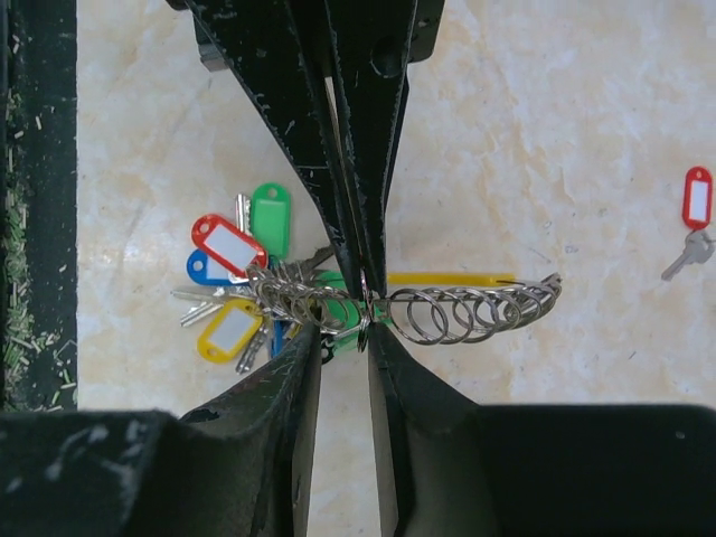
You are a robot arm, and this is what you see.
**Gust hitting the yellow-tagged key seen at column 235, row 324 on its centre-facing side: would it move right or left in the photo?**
Left

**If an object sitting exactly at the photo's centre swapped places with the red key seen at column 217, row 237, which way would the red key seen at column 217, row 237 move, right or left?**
Right

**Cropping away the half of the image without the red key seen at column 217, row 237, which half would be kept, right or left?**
Left

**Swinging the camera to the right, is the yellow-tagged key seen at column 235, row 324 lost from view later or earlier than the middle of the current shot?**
Earlier

